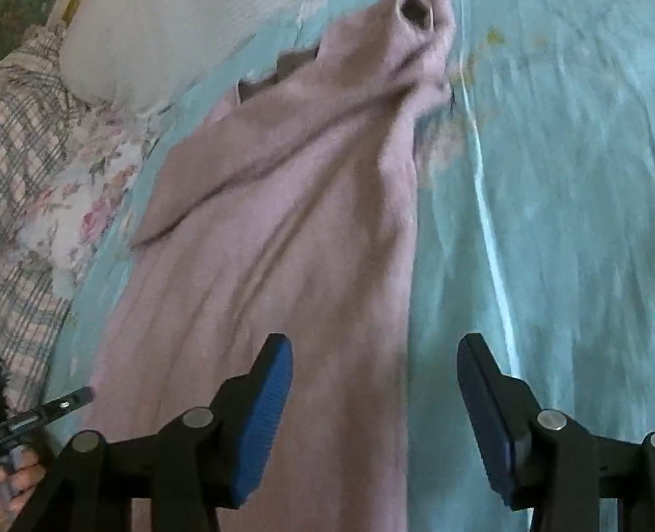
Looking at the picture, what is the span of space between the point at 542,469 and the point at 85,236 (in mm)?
893

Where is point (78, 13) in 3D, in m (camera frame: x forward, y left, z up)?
(0.646, 0.596, 0.554)

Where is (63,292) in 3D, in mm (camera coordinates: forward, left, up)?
(732, 577, -66)

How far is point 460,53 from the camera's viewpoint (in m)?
0.245

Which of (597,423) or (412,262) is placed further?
(412,262)

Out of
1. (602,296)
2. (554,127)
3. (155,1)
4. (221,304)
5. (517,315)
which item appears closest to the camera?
(602,296)

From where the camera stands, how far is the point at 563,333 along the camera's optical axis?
0.123 metres

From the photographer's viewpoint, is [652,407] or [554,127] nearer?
[652,407]

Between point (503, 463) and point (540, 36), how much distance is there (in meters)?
0.250

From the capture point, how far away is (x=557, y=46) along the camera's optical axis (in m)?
0.186

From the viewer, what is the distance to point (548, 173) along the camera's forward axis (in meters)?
0.154

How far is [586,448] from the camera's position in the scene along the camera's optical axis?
0.068m

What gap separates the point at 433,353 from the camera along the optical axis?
0.158 meters

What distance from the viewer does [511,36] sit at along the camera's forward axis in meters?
0.218

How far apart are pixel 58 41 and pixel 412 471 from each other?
1231 millimetres

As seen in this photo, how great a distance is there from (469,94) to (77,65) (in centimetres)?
94.8

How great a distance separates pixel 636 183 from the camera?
0.393 ft
